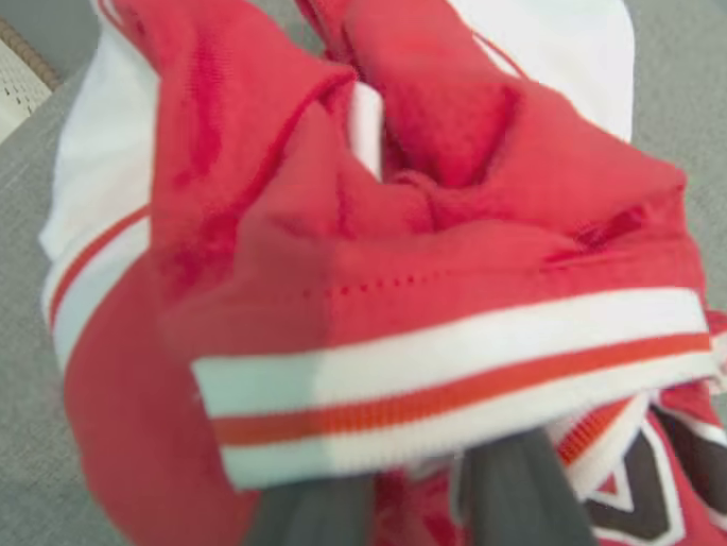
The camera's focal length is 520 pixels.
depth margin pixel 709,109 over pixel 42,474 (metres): 0.06
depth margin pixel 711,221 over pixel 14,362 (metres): 0.05
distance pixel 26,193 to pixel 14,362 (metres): 0.05
